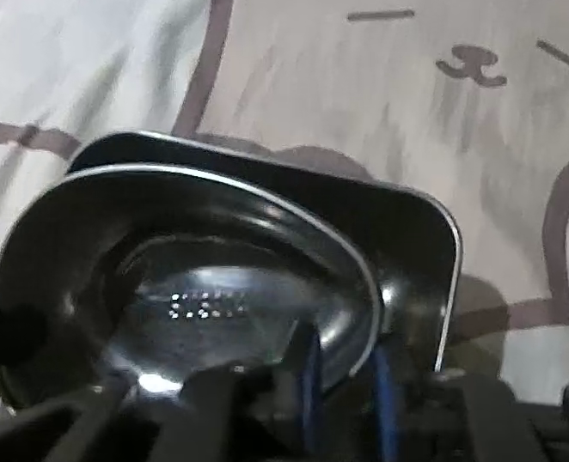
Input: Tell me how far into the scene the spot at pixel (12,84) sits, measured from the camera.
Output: 30.9cm
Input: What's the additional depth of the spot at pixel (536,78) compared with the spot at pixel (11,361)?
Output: 13.1cm
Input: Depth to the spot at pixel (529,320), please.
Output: 23.7cm
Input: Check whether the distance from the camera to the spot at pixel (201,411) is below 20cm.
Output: Yes
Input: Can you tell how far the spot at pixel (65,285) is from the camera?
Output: 18.3cm
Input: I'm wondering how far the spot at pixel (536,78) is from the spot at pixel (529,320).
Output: 13.2cm
